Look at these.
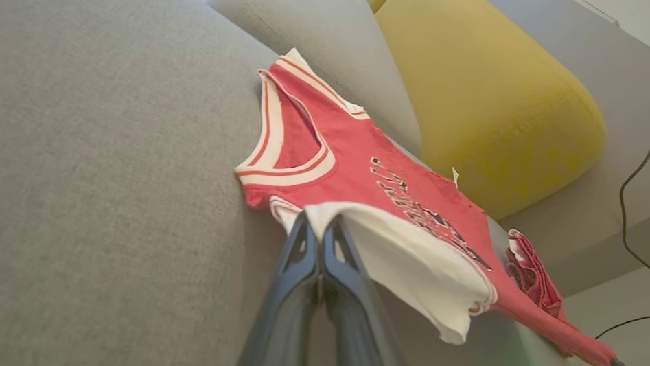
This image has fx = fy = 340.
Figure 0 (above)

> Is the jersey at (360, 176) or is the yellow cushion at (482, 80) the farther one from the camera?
The yellow cushion
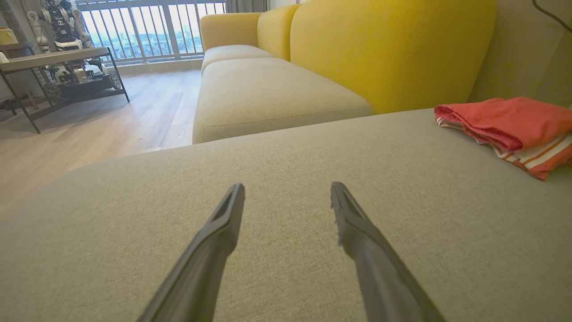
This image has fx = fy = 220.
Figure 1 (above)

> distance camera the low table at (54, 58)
138.3 cm
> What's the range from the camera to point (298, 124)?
62.3 cm
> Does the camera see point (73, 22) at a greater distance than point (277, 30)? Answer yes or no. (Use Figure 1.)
Yes
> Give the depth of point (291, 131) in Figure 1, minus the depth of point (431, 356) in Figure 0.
12.1 cm
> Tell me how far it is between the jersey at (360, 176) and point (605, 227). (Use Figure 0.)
77.5 cm
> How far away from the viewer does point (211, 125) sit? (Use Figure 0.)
26.1 cm
